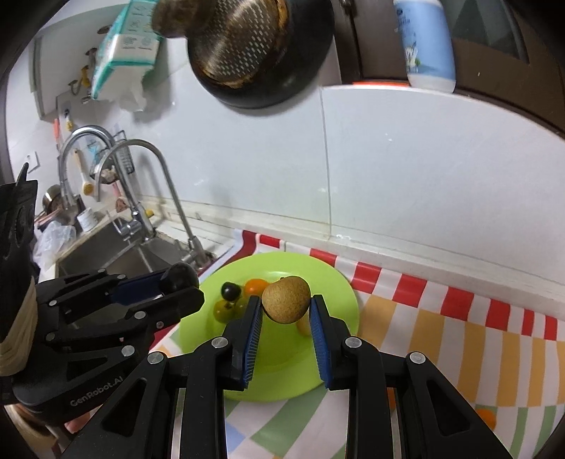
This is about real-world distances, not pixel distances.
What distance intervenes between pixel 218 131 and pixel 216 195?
135 mm

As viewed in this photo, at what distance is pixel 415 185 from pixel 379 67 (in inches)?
6.46

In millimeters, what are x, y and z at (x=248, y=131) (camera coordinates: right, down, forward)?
(-55, -163, 284)

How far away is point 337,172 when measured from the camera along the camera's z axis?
253mm

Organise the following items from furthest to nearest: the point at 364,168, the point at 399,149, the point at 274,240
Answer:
the point at 274,240 > the point at 364,168 > the point at 399,149

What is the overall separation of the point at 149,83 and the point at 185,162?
0.762ft

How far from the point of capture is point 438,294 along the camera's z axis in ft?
0.74

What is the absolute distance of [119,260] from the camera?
46.1 centimetres

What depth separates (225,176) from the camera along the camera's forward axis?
364 mm

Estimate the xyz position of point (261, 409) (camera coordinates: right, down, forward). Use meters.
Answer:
(-0.023, 0.161, 0.165)

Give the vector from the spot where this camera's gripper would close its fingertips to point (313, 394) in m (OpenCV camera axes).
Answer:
(0.026, 0.110, 0.044)

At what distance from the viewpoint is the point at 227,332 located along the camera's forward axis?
0.09 m

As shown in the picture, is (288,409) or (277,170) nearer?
(288,409)

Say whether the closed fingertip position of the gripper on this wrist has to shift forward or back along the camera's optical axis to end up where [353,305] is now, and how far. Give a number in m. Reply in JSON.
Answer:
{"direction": "forward", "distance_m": 0.103}

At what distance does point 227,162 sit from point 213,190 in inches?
3.25

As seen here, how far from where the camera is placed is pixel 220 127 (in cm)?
30.4

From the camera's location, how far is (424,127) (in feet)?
0.54

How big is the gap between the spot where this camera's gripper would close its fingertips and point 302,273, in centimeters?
17.1

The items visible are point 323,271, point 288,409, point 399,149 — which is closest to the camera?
point 288,409

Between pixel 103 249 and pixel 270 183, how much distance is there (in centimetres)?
63.0

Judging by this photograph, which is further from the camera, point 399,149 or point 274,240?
point 274,240

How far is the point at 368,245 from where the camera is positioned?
0.28 meters

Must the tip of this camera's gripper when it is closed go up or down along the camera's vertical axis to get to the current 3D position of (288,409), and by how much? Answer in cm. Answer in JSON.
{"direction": "down", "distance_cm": 12.2}

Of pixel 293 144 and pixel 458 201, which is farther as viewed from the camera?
pixel 293 144

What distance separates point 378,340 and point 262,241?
0.24m

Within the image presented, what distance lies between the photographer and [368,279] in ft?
0.91

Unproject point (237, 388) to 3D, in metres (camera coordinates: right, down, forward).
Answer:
(-0.017, 0.052, 0.064)
